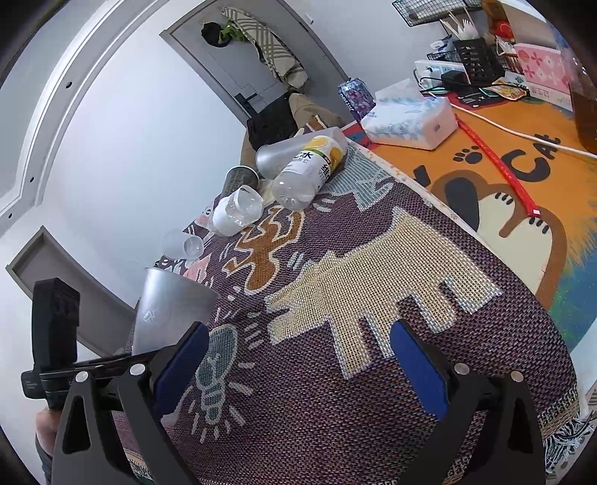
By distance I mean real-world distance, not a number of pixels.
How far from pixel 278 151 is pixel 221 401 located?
443 mm

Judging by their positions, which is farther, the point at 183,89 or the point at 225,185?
the point at 183,89

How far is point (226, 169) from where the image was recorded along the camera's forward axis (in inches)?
68.41

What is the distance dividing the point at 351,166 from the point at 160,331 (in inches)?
13.40

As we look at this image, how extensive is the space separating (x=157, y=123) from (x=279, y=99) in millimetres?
1232

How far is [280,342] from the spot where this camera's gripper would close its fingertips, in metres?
0.08

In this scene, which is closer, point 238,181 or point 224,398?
point 224,398

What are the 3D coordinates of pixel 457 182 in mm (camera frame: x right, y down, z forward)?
(171, -78, 195)

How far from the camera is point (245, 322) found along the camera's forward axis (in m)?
0.25

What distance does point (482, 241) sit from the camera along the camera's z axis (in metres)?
0.13

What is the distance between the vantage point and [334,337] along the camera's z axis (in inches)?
6.65

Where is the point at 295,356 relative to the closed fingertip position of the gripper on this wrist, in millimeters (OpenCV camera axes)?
(-3, 48, 49)

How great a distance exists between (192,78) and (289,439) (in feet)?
6.60

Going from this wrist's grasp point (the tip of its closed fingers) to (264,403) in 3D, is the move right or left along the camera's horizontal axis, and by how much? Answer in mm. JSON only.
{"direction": "left", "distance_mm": 29}

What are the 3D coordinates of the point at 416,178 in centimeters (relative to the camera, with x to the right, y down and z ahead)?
(14.3, -9.2, 23.9)

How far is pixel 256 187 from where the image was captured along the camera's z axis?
53.0 centimetres

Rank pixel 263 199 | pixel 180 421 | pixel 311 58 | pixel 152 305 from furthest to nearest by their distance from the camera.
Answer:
pixel 311 58
pixel 263 199
pixel 180 421
pixel 152 305

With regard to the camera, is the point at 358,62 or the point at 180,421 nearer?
the point at 180,421

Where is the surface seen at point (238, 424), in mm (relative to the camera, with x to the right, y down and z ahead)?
(-53, 152, 159)

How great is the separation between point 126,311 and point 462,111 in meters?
3.35

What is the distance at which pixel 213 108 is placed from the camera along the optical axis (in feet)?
4.63

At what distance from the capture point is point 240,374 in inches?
7.87

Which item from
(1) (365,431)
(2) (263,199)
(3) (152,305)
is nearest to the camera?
(1) (365,431)

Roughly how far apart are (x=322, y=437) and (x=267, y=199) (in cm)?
42.6

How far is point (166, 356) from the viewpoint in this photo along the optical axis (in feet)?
0.25

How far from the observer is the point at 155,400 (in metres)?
0.06

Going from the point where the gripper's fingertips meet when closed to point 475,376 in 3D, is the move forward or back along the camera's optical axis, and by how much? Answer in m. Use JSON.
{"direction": "back", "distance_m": 0.073}
